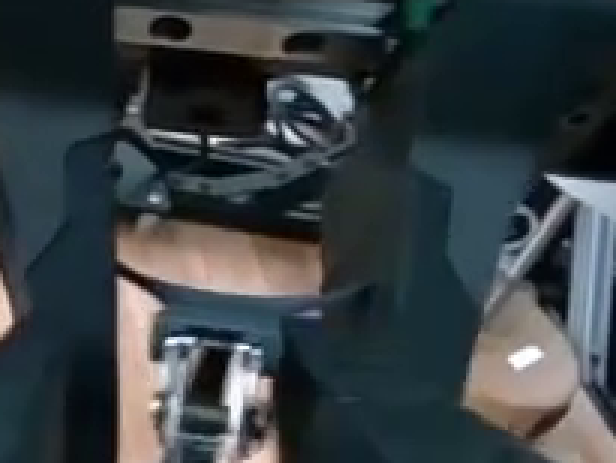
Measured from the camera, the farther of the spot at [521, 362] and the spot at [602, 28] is the spot at [521, 362].
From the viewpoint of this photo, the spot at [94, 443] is 0.107 metres away.
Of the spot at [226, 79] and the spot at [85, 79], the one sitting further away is the spot at [226, 79].
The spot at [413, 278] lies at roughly 0.125 metres from the camera.
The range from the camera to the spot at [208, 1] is 0.144 metres.
